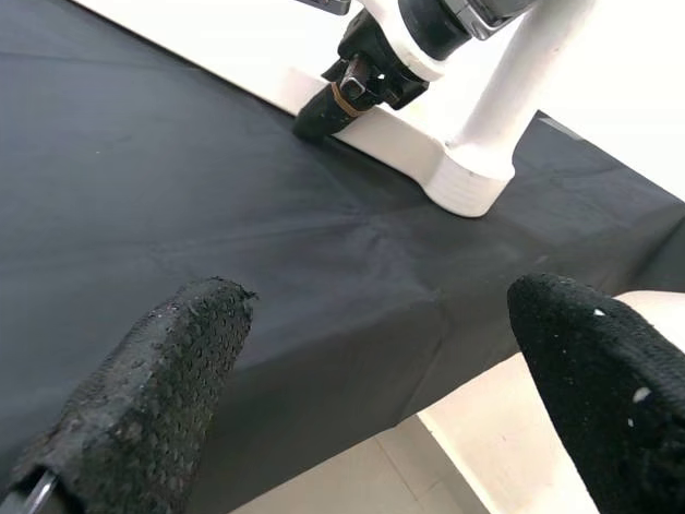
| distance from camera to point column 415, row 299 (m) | 0.248 |
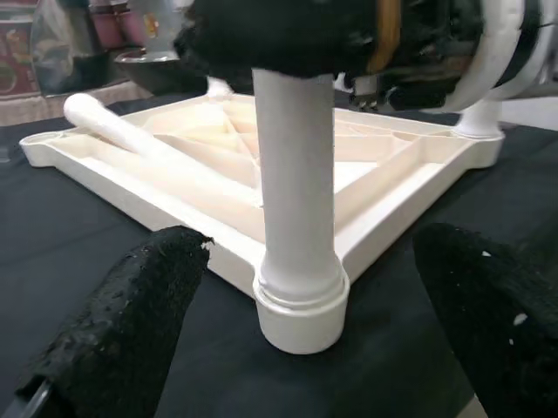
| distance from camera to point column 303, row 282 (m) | 0.173 |
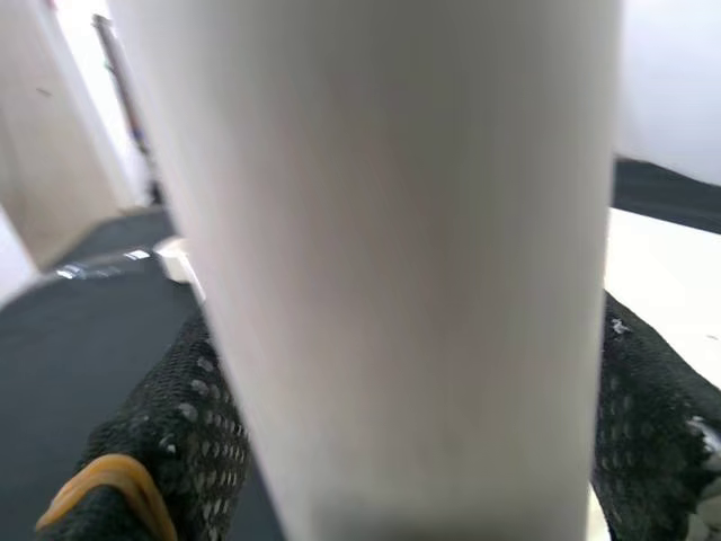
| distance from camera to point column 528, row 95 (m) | 0.048 |
